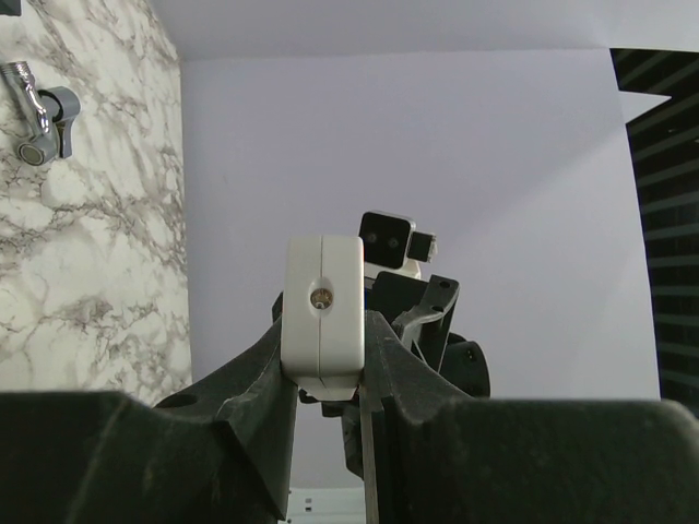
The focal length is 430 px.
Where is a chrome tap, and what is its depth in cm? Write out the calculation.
Position in the image: (49, 109)
Endpoints: (23, 114), (78, 102)
Apparent span = √((78 − 23)² + (114 − 102)²) = 56 px
True span ≈ 5.1 cm
Depth = focal length × true span ÷ apparent span = 430 × 5.1 ÷ 56 = 39.2 cm
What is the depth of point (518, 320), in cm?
85.3
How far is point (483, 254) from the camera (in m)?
0.867
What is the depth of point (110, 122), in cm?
53.8
